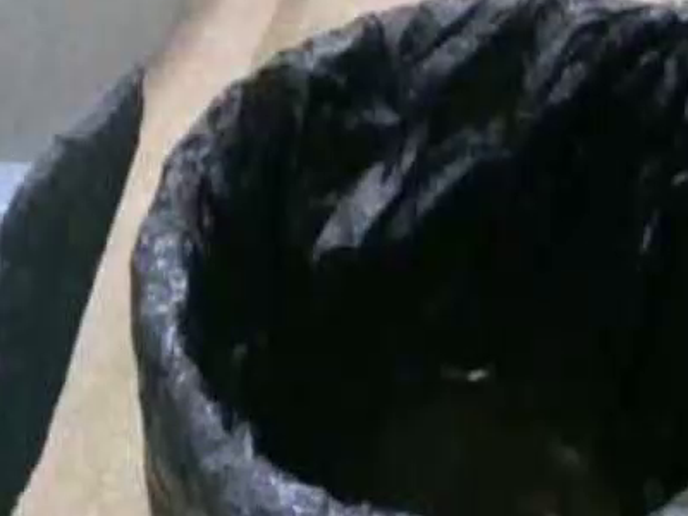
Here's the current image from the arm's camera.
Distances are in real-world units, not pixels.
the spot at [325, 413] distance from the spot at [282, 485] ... 0.203 meters
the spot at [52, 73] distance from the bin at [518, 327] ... 0.562 meters
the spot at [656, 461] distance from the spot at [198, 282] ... 0.253 meters
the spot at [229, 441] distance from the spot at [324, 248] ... 0.169 meters
